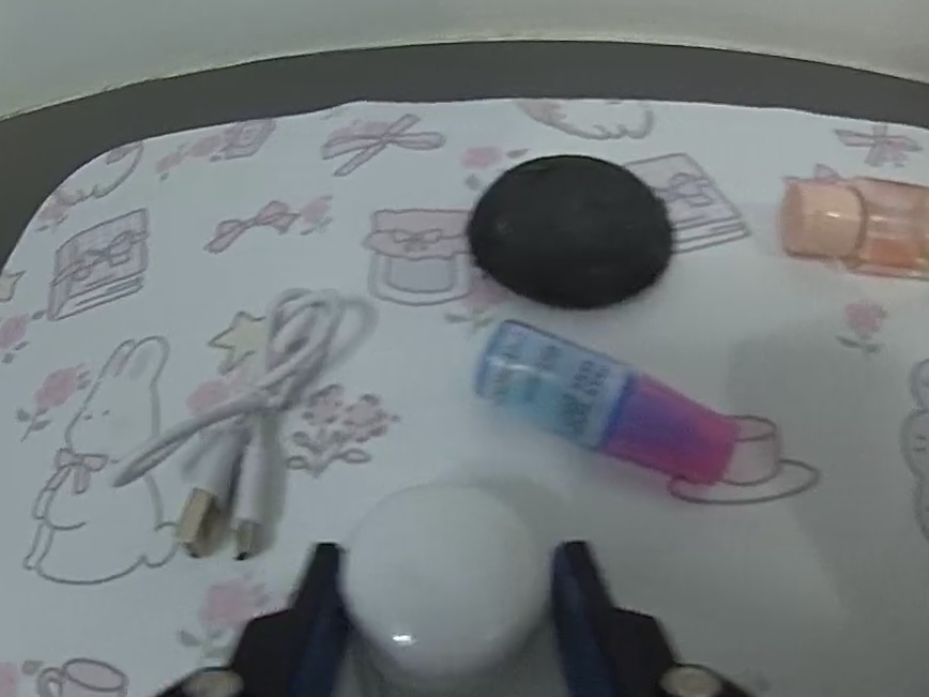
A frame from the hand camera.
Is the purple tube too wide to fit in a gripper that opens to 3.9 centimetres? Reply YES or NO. NO
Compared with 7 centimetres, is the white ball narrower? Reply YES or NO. YES
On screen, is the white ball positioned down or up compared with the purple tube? down
